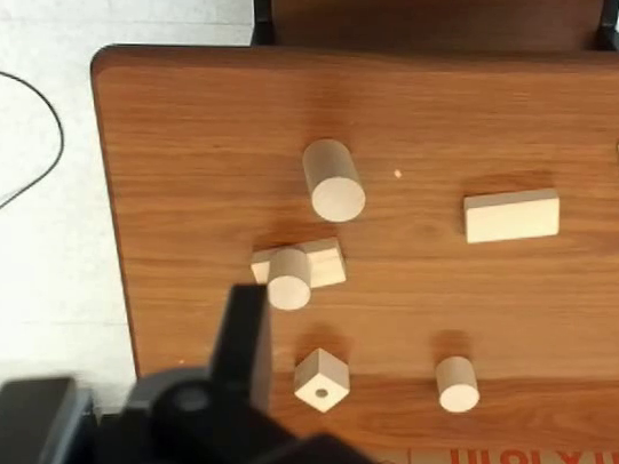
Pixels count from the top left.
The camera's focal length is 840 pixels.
What depth does the camera see the flat block near (512, 217) at (cm)? Answer in JSON.
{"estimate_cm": 54.8}
Between the spot at pixel (417, 132) and the cube near (323, 381), what's closest to the camera? Answer in JSON.
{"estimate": "spot at pixel (417, 132)"}
Need to know the nearer one: the short cylinder near (455, 384) or the spot at pixel (267, 122). Answer in JSON.
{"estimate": "spot at pixel (267, 122)"}
How far does the camera sit from the tall cylinder near (335, 182) (cm)? Answer in JSON.
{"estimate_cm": 49.6}
Relative to the camera, is the spot at pixel (13, 294) farther off than the spot at pixel (153, 296)? Answer in JSON.
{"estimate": true}
Checking: how far is the short cylinder near (455, 384) from the spot at pixel (267, 122) (cm)? Answer in JSON.
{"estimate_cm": 24.2}
